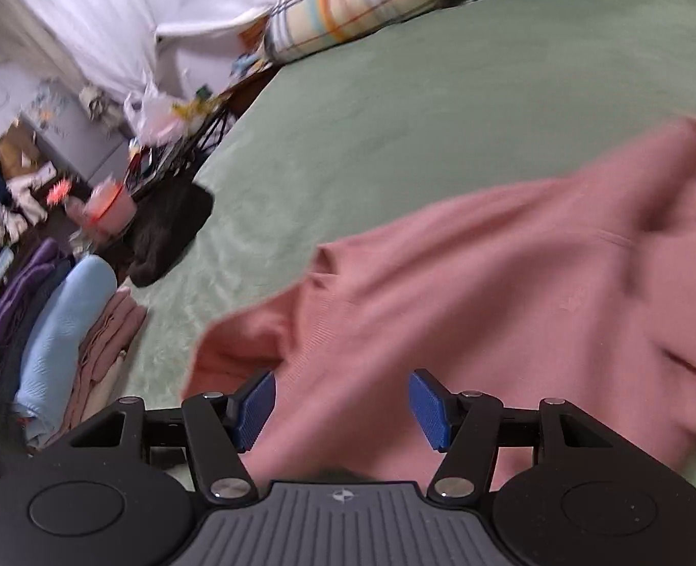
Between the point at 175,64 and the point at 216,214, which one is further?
the point at 175,64

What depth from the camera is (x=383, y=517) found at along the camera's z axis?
5.1 cm

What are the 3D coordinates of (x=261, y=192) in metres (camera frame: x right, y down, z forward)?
(-0.142, -0.149, 0.603)

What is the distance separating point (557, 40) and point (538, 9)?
10.44 inches

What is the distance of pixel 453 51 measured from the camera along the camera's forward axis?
640mm

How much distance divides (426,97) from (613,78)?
29.7 centimetres

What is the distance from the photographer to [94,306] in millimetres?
456

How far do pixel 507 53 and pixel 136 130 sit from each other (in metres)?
1.208

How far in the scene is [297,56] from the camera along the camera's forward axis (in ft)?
4.024

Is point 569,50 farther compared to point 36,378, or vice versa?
point 569,50

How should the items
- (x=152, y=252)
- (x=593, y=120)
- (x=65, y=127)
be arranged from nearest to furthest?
(x=593, y=120), (x=152, y=252), (x=65, y=127)

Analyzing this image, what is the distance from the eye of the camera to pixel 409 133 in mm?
496

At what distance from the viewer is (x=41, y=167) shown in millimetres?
1812

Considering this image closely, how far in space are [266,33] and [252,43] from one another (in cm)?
57.4

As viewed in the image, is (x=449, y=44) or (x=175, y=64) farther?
(x=175, y=64)

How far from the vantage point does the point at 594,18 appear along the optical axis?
0.493 meters

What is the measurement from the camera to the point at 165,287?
0.565 meters

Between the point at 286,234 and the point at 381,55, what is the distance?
2.078 feet

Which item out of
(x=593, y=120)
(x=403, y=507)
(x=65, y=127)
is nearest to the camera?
(x=403, y=507)

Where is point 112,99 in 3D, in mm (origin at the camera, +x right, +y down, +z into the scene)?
(-1578, -1236, 1972)

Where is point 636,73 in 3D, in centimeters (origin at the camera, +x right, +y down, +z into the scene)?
(39.4, -28.7, 34.5)

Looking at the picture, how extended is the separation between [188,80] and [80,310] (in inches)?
81.92

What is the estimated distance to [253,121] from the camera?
37.97 inches
